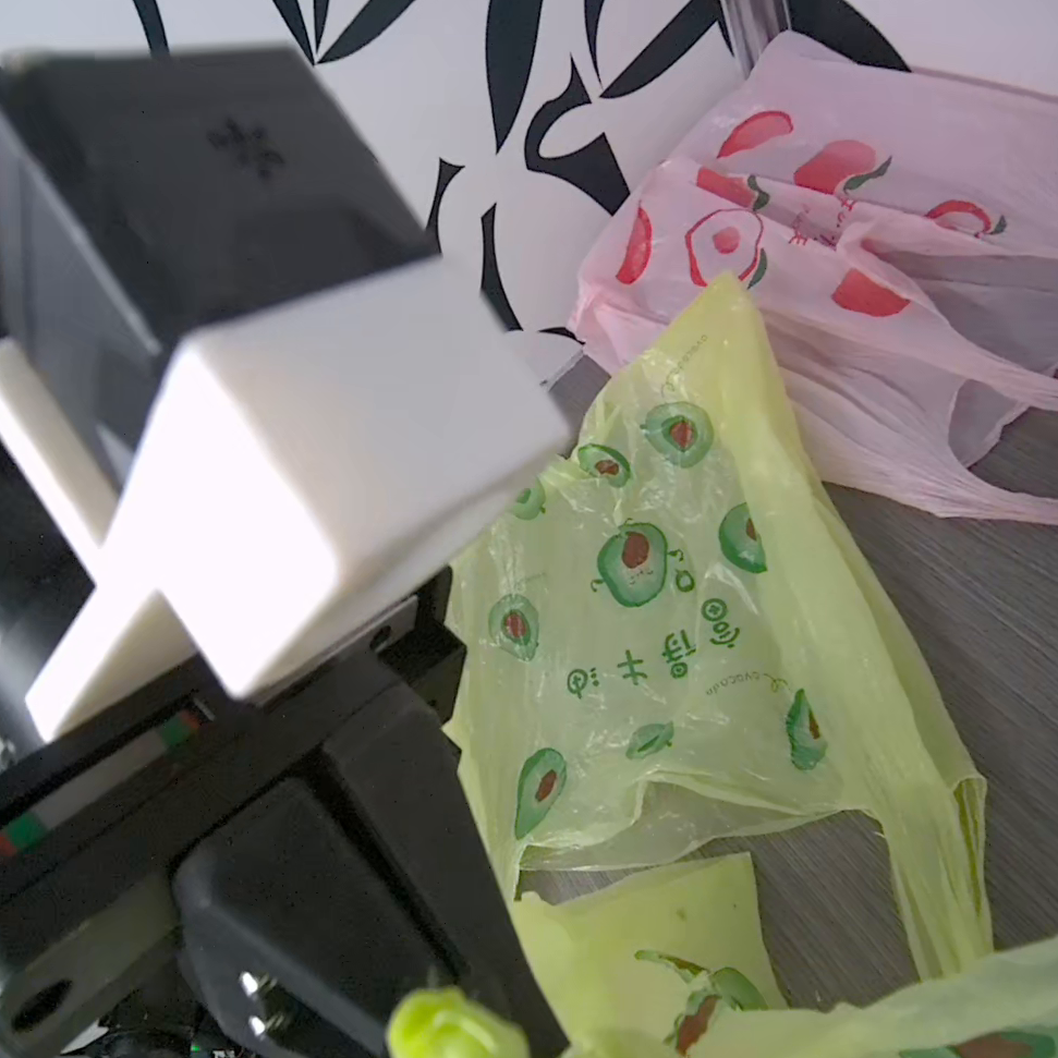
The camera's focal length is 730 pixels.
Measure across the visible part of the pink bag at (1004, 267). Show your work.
True size ≈ 24.3 cm
Edges: (929, 510), (1056, 103)
Apparent size = sqrt((1056 - 929)^2 + (510 - 103)^2) = 426 px
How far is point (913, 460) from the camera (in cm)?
43.5
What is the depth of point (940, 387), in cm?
44.3
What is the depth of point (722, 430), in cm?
48.3
